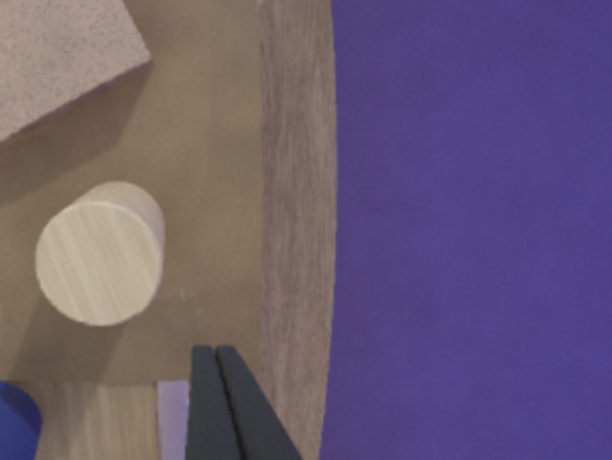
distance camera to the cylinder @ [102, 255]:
16.3cm
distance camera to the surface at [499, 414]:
49.5cm
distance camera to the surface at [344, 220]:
99.2cm
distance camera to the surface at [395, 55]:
71.2cm
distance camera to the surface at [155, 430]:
26.1cm
